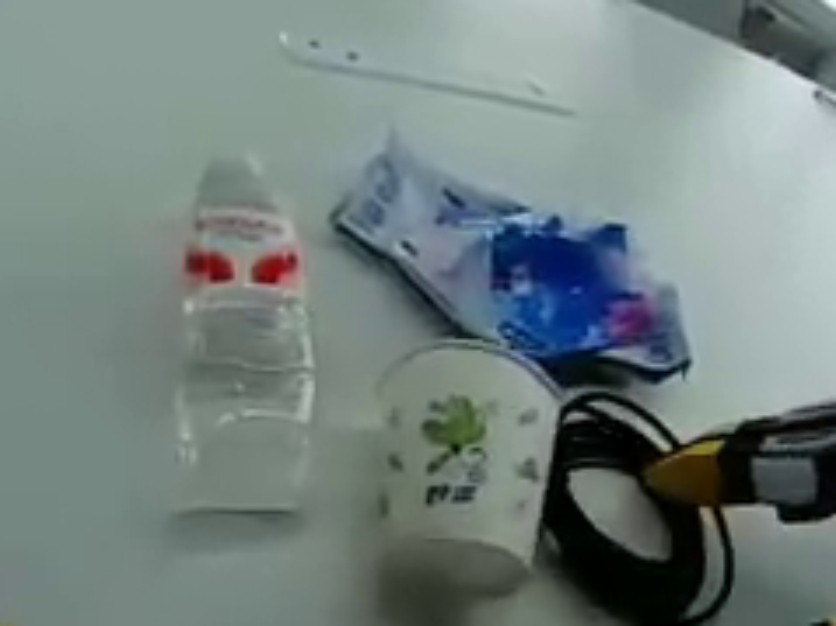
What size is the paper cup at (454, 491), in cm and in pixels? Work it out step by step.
Real size ≈ 9.1 cm
Edges: (441, 589), (476, 343)
Size in pixels = √((476 - 441)² + (589 - 343)²) = 248 px
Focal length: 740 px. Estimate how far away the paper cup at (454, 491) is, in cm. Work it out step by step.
Depth = focal length × real size / size in pixels = 740 × 9.1 / 248 = 27.2 cm
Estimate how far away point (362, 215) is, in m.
0.397
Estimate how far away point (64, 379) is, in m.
0.268
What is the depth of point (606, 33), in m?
1.005
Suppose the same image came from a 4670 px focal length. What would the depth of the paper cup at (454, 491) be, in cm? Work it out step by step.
Depth = focal length × real size / size in pixels = 4670 × 9.1 / 248 = 171.4 cm
